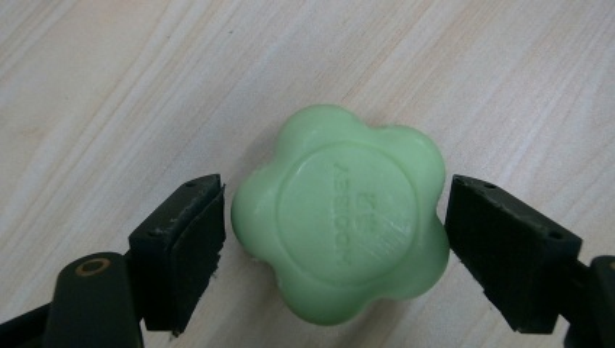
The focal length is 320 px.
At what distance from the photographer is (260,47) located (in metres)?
0.125

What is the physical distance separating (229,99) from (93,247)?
7.8 centimetres

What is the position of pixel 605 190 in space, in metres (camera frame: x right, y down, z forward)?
(0.113, 0.007, 0.118)

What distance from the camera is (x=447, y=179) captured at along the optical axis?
12.0 centimetres

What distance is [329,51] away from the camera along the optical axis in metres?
0.124

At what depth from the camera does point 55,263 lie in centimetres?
12.0

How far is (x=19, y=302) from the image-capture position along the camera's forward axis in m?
0.120

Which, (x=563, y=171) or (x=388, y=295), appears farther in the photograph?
(x=563, y=171)

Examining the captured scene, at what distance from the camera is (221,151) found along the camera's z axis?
122 millimetres

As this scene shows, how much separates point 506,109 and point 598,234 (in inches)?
2.26

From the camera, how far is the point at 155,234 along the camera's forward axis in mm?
64

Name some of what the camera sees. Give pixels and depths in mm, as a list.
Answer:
- green flower-shaped soap [341, 218]: 84 mm

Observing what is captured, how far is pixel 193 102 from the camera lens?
0.124 meters

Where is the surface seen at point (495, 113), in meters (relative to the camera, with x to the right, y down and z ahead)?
(0.073, -0.023, 0.121)

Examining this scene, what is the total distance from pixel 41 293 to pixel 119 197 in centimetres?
4.7

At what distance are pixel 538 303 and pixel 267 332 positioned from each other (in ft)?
0.288

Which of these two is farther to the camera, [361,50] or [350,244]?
[361,50]
